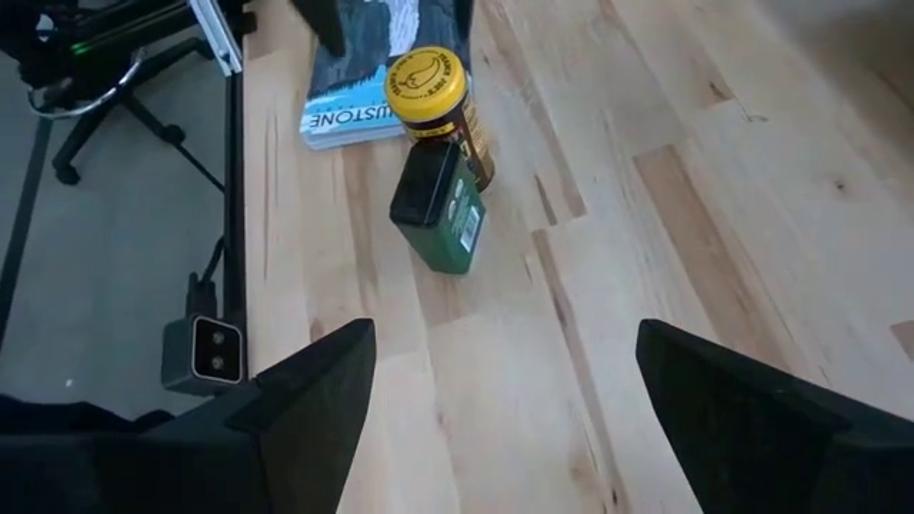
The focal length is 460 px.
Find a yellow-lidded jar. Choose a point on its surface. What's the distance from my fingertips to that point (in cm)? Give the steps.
Where the fingertips would meet: pixel (511, 338), depth ~ 10.9 cm
Yellow-lidded jar: pixel (426, 90), depth ~ 26.5 cm
Forward = object depth - fingertip depth = 26.5 - 10.9 = 15.6 cm
Right of the fingertips ~ -3.4 cm
Down from the fingertips ~ -11.5 cm
Distance = sqrt(forward**2 + right**2 + down**2) = sqrt(15.6**2 + (-3.4)**2 + (-11.5)**2) = 19.7 cm
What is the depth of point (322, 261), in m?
0.369
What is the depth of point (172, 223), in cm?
149.9
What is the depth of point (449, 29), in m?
0.431
